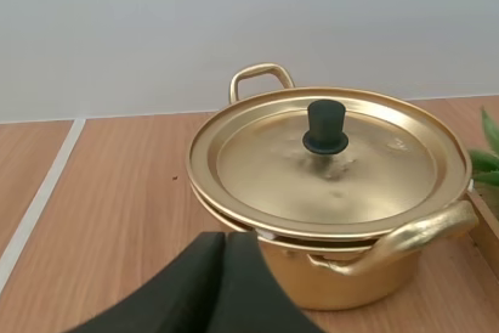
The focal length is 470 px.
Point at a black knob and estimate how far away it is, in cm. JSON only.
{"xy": [327, 128], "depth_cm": 27.3}
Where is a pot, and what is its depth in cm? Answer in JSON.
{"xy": [345, 276], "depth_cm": 22.7}
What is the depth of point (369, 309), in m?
0.276
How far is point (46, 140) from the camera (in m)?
0.446
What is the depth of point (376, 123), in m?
0.324
